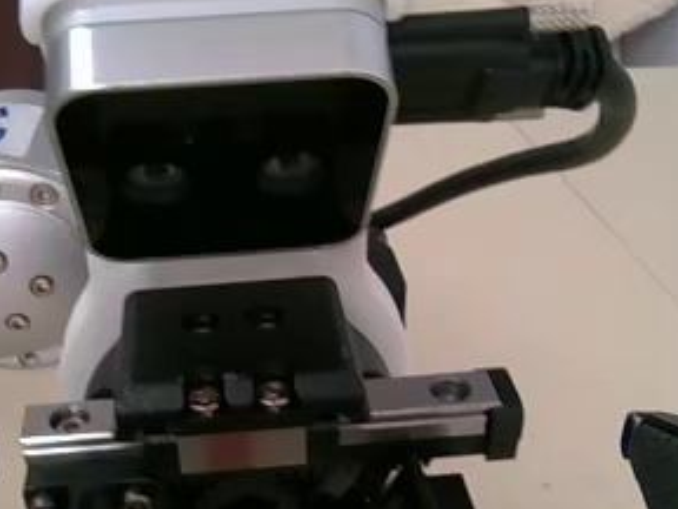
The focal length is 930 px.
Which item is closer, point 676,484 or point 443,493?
point 676,484

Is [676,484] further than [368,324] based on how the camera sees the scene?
No

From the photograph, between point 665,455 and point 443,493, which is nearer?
point 665,455

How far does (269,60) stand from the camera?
0.11m

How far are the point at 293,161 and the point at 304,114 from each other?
0.01m

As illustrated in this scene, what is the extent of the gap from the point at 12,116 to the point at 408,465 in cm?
13.3

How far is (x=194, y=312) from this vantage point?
142mm

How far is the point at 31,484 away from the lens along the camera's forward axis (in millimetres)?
128

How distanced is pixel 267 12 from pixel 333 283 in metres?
0.05

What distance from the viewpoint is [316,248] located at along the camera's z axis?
149 mm

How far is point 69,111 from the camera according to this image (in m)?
0.11

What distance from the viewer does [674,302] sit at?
1.568ft

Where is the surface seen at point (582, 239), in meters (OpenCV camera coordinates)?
(0.128, -0.007, 0.521)

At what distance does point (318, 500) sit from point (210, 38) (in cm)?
7.3

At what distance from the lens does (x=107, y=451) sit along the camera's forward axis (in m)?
0.13

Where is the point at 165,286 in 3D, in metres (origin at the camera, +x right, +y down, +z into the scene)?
(-0.028, 0.005, 0.146)

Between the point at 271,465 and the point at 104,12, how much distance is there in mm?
65

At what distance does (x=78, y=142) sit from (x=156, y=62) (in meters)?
0.01

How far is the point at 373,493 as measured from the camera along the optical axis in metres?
0.14

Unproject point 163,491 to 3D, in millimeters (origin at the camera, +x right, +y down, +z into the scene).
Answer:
(-26, 35, 135)

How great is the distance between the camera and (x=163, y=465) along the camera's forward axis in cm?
12.9
